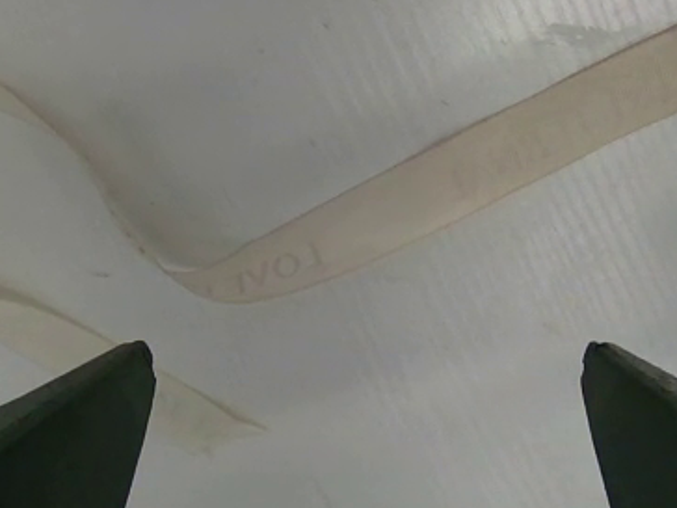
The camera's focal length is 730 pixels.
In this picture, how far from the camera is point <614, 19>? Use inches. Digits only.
8.5

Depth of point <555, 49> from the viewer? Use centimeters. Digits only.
22.0

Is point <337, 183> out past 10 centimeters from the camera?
Yes.

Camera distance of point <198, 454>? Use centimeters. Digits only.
28.4

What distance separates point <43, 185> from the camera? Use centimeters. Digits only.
25.2

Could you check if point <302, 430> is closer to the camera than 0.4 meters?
Yes.

